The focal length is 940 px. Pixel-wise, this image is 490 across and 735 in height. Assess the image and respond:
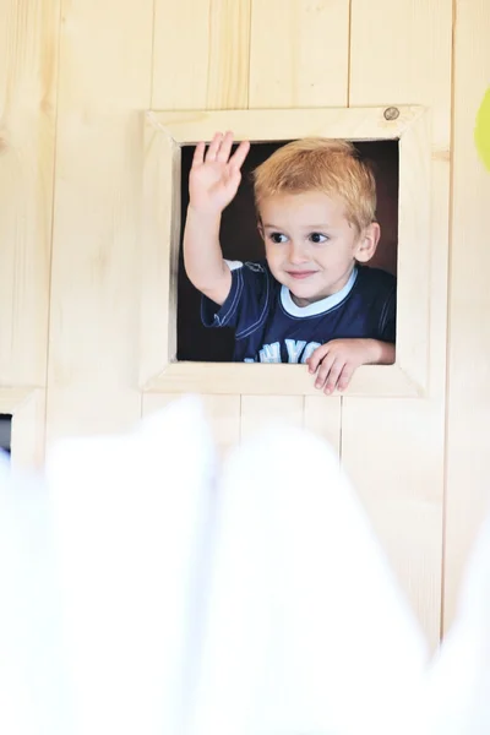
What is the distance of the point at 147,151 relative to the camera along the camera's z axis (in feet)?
4.43

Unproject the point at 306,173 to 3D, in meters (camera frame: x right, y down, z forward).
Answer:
(0.09, -0.27, 1.31)

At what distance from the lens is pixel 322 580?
1266 millimetres

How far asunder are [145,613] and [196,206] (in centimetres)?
58

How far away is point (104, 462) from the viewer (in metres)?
1.34

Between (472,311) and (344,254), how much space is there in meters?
0.19

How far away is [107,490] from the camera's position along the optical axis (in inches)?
52.4

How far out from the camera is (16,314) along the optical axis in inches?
54.6

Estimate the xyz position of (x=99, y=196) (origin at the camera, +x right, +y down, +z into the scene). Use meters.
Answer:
(-0.21, -0.25, 1.37)

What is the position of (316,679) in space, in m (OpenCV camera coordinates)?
(0.10, 0.42, 1.25)

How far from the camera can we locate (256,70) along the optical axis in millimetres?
1349

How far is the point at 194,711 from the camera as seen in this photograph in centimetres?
128

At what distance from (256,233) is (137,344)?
0.23 m

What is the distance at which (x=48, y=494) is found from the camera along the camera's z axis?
1.34 metres

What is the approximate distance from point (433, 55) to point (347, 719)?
0.91m

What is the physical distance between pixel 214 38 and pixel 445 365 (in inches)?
22.7

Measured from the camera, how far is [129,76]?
1.38 meters

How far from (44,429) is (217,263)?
1.14 ft
